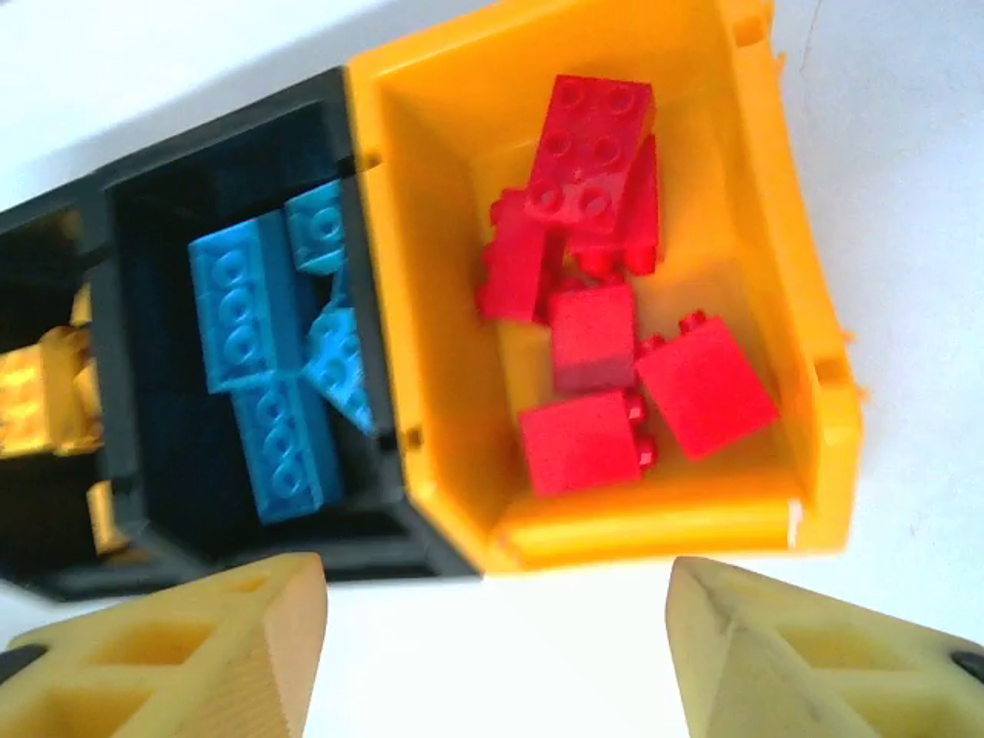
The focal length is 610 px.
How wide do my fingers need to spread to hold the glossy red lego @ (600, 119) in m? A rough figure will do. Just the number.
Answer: 0.03
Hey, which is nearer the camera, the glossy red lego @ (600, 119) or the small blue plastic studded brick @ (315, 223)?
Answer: glossy red lego
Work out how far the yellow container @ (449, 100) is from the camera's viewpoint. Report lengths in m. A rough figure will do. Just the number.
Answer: 0.21
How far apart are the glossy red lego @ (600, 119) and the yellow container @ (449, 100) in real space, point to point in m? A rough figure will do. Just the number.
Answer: 0.05
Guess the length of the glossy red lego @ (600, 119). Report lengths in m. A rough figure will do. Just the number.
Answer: 0.05
